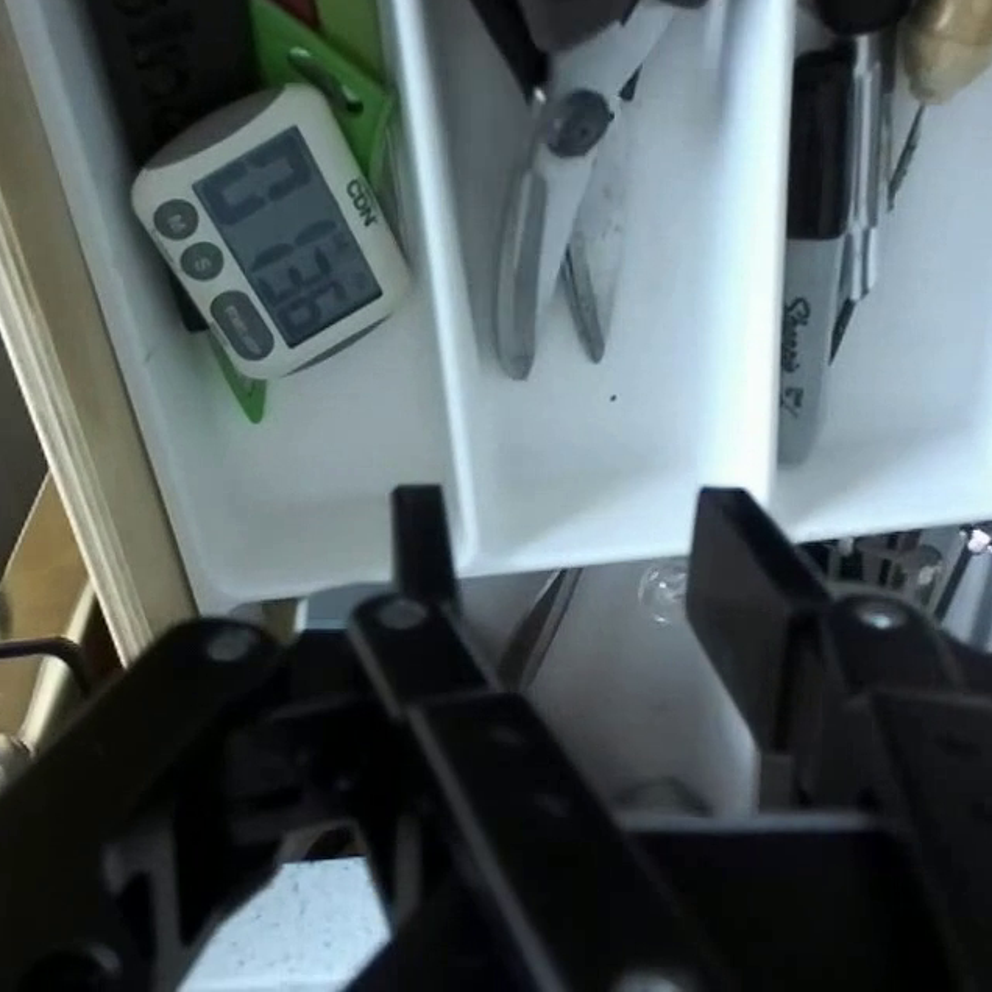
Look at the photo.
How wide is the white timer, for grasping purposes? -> 0.063 m
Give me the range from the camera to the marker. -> 0.352 m
